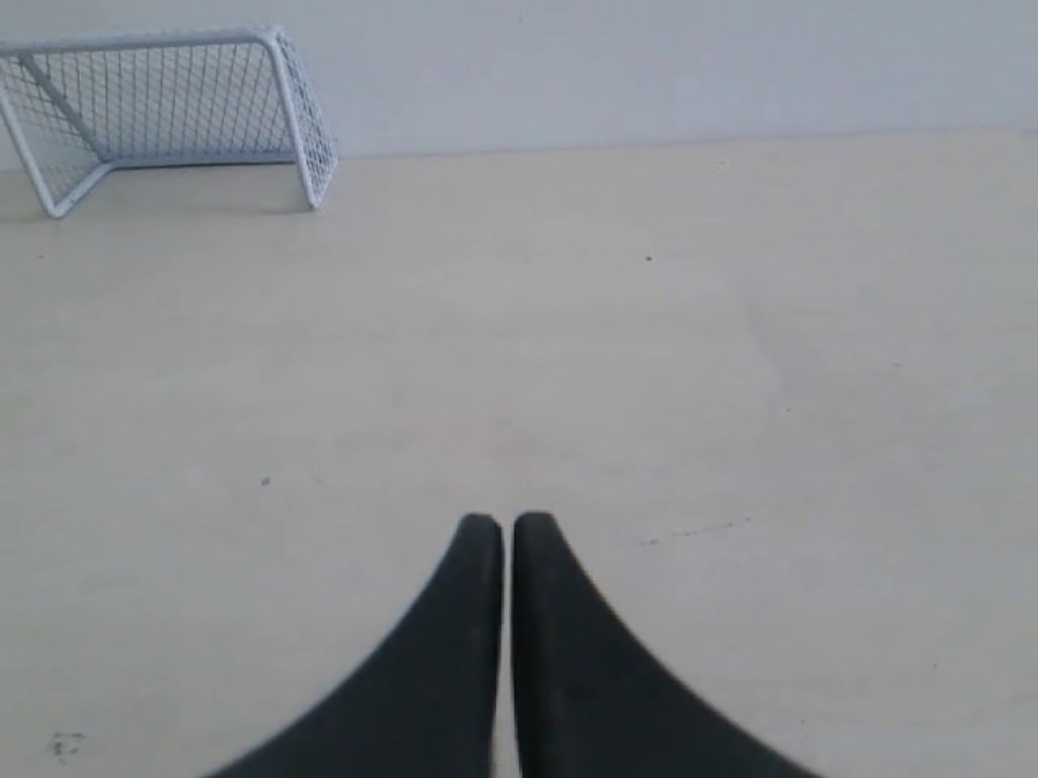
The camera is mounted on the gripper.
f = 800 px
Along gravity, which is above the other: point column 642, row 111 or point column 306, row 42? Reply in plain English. Of point column 642, row 111 and point column 306, row 42, point column 306, row 42 is higher.
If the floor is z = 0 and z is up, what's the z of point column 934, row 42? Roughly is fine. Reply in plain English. Relative to the floor, the height of point column 934, row 42 is 0.07 metres.
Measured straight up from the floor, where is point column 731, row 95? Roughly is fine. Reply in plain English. Measured up from the floor, point column 731, row 95 is at 0.04 metres.
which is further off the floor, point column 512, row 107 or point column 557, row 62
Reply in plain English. The one that's higher is point column 557, row 62.
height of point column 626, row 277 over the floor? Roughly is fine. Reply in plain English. Relative to the floor, the height of point column 626, row 277 is 0.00 metres.
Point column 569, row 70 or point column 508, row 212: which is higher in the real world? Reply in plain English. The one that's higher is point column 569, row 70.
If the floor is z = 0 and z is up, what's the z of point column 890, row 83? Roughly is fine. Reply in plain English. Relative to the floor, the height of point column 890, row 83 is 0.04 metres.
